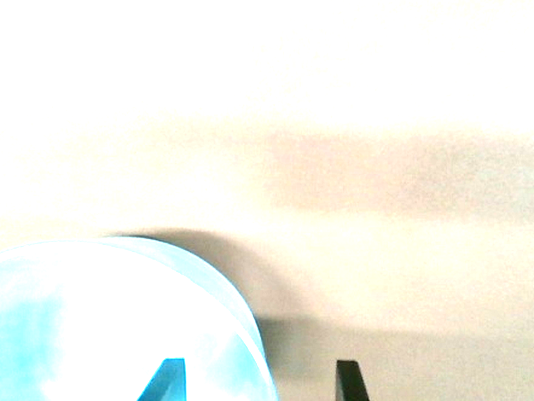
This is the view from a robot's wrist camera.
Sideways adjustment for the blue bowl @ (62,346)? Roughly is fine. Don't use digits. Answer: left three inches
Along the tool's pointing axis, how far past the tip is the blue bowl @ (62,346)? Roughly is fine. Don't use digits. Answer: one inch
